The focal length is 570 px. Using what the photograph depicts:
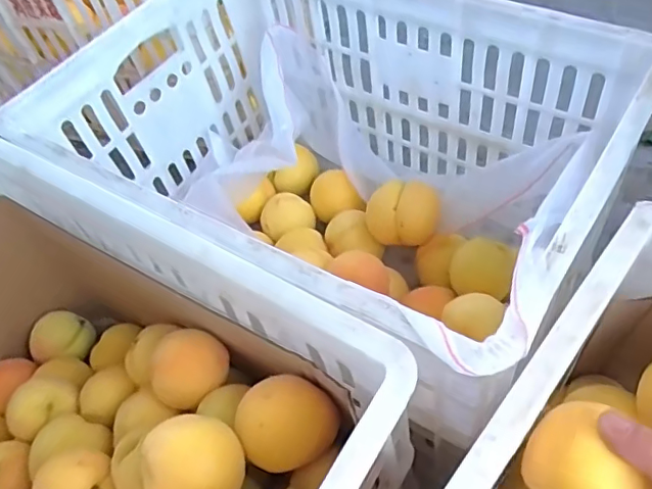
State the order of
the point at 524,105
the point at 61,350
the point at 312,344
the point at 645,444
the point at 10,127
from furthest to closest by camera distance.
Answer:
1. the point at 61,350
2. the point at 524,105
3. the point at 10,127
4. the point at 312,344
5. the point at 645,444

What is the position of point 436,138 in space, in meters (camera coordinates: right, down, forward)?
(0.137, -0.130, 0.695)

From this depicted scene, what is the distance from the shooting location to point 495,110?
1.993 ft

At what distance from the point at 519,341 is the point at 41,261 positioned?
0.538 meters

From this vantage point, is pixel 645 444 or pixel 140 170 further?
pixel 140 170

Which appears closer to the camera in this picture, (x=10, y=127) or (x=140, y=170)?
(x=10, y=127)

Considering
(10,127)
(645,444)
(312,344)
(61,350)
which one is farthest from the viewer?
(61,350)

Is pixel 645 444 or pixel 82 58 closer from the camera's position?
pixel 645 444

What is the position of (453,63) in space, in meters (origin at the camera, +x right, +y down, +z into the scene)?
(0.135, -0.191, 0.598)

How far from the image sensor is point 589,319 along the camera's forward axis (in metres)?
0.320

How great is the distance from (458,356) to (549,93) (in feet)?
1.150

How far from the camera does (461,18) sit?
0.554 m

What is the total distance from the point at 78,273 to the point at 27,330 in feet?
0.279

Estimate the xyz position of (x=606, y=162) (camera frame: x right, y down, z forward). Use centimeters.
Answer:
(19.8, -5.8, 39.2)

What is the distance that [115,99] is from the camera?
61.5 cm

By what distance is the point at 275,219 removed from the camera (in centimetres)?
72.8

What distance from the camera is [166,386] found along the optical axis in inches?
19.07

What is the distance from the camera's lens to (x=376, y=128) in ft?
2.446

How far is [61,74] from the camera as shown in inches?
21.99

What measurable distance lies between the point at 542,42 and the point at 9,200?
1.753ft

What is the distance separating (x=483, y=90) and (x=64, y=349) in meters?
0.544

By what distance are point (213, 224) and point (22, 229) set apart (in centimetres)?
30.3

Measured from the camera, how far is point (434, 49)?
0.598 meters
